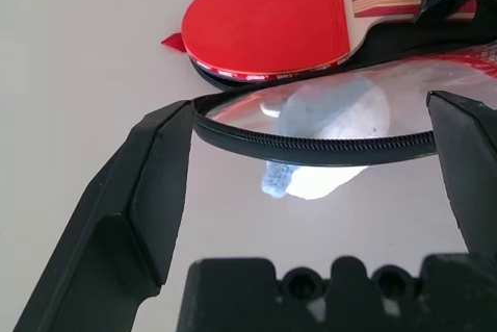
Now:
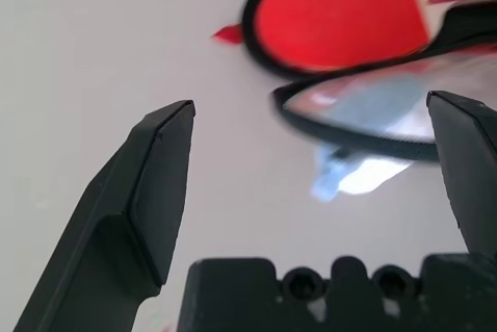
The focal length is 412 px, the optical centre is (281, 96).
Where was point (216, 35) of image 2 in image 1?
[164, 43]
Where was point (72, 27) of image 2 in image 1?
[16, 40]
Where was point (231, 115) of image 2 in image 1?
hidden
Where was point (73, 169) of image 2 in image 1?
[10, 190]
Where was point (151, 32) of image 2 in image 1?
[100, 44]
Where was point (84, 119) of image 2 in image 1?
[25, 136]
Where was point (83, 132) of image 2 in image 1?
[23, 150]
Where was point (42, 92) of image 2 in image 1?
out of view
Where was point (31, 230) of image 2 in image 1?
out of view
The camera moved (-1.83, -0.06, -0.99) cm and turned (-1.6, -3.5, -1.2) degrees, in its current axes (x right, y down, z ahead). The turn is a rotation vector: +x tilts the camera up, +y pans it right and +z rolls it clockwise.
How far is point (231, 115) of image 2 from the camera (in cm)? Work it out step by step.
In image 1: hidden, so can't triangulate
Depth by eye: about 34.1 cm
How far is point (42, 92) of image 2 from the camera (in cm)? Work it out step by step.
In image 1: out of view, so can't triangulate
Depth by eye: about 38.4 cm
